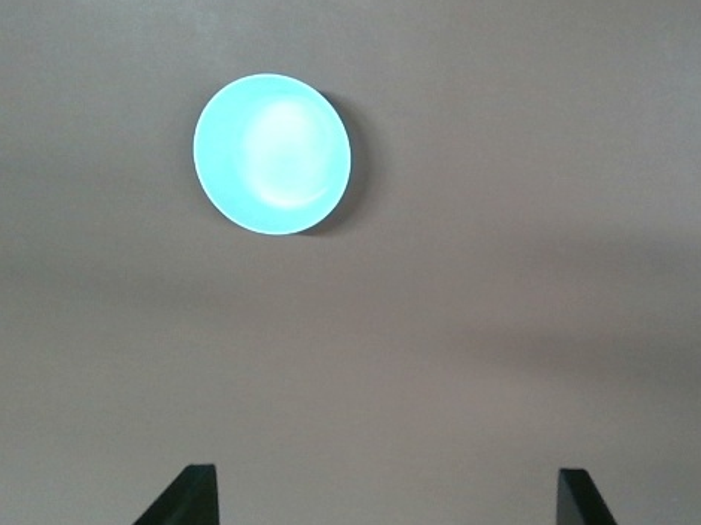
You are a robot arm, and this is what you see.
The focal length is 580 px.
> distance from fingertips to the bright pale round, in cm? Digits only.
36.6
